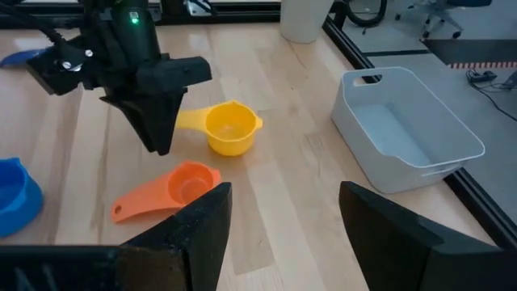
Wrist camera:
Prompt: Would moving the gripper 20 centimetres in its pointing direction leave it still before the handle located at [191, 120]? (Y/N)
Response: Y

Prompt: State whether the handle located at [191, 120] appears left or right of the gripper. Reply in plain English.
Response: The lateral correction needed for the handle located at [191, 120] is to the left.

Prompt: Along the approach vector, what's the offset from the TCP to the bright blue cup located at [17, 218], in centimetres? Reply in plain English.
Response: For the fingertips to be even with the bright blue cup located at [17, 218], the arm must advance 13.7 centimetres.

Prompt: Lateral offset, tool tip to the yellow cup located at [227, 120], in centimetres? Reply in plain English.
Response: The TCP must translate sideways to align with the yellow cup located at [227, 120], by 6.3 centimetres left.

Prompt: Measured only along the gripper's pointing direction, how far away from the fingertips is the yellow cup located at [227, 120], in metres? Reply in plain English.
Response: Looking down the gripper's axis, the fingertips are behind the yellow cup located at [227, 120] by 0.304 metres.

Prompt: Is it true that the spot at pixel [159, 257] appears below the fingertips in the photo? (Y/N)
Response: Y.

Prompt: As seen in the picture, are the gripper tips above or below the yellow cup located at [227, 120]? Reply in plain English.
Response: In the picture, the gripper tips are below the yellow cup located at [227, 120].

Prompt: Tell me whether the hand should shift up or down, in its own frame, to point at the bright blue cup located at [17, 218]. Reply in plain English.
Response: In the gripper's frame, pointing straight at the bright blue cup located at [17, 218] requires the gripper to move down.

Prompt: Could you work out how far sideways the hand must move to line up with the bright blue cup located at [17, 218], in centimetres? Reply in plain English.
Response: Taken left-right from the claw, the bright blue cup located at [17, 218] is located 27.0 centimetres left.

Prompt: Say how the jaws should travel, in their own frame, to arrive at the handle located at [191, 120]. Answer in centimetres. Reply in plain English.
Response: The TCP reaches the handle located at [191, 120] after a tool-frame translation of 10.9 centimetres left, 3.7 centimetres down and 26.5 centimetres forward.

